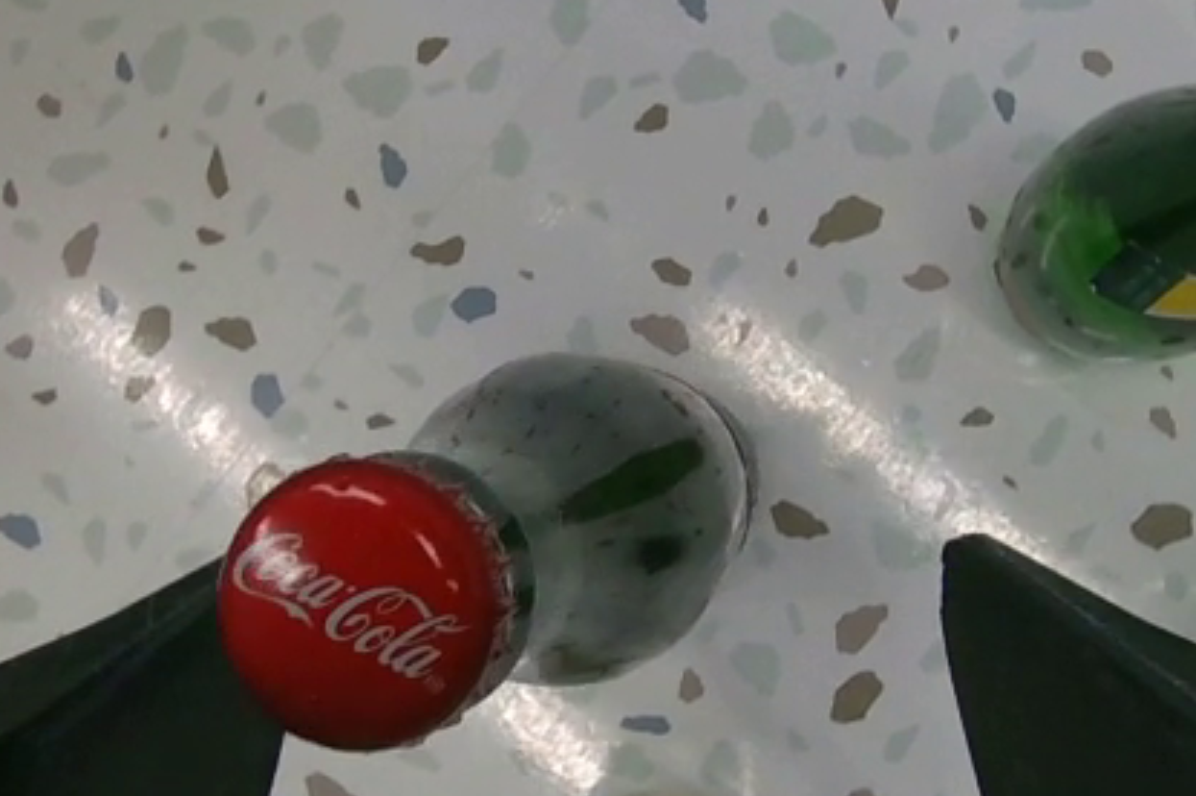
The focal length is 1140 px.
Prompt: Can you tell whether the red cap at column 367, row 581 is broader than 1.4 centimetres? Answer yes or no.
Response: Yes

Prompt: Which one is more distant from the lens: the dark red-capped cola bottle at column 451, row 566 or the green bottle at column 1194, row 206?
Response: The green bottle

